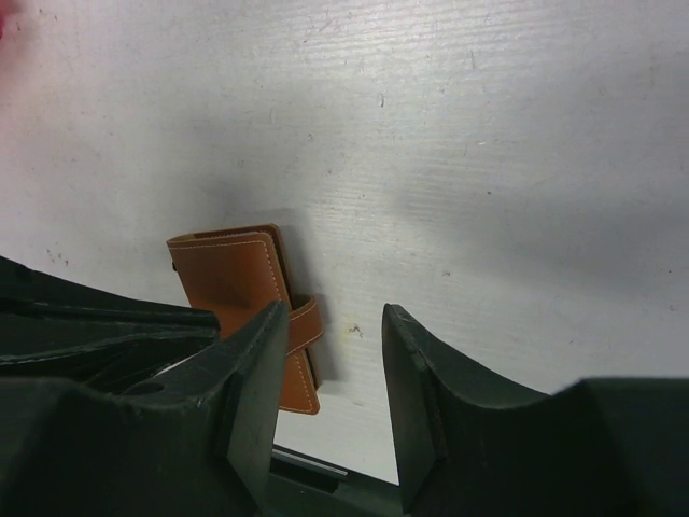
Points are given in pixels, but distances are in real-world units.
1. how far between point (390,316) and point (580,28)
11.6 centimetres
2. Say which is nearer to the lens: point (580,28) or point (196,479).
point (196,479)
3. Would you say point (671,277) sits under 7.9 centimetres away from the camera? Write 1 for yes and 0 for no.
0
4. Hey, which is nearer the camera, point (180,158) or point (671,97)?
point (671,97)
